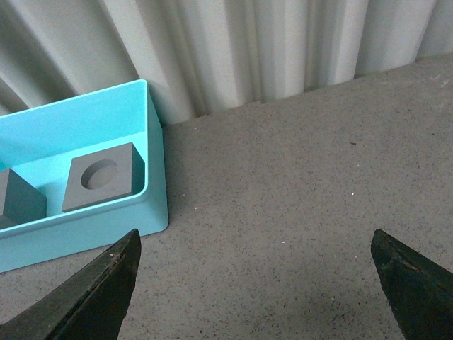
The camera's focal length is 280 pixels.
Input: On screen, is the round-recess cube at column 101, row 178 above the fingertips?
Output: yes
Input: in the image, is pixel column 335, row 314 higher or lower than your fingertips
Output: lower
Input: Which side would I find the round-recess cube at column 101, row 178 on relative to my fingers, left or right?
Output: left
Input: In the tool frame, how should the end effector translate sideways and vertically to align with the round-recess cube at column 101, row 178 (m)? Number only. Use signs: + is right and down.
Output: -0.177, 0.124
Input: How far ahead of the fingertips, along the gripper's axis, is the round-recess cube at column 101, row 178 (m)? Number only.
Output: 0.245
